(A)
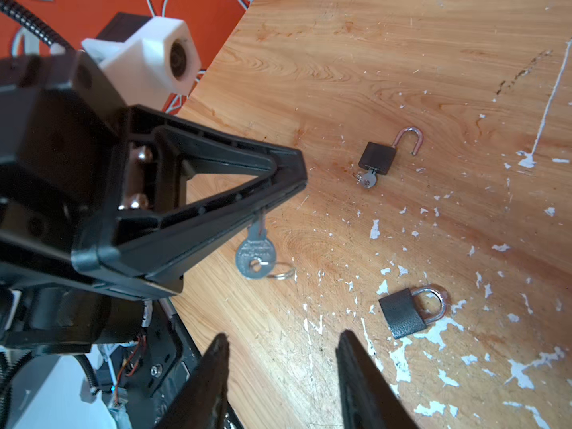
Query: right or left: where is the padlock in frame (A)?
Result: right
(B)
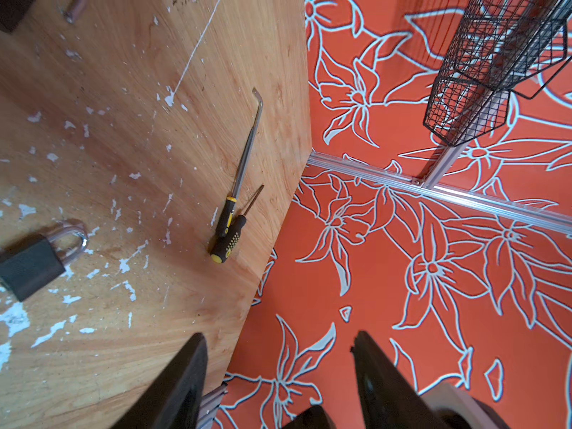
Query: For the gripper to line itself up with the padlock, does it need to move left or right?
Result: left
